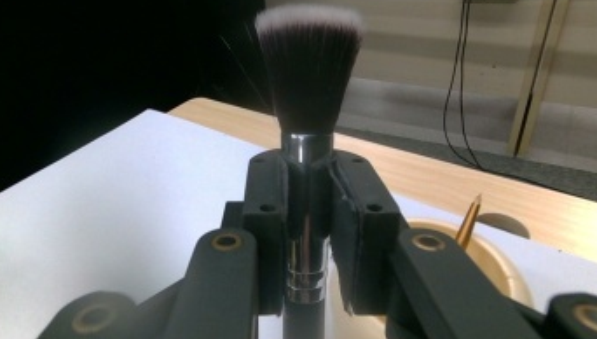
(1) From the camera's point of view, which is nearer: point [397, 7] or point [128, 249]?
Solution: Point [128, 249].
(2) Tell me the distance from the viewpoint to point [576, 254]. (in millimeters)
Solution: 348 millimetres.
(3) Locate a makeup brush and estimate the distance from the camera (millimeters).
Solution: [308, 62], 74 millimetres
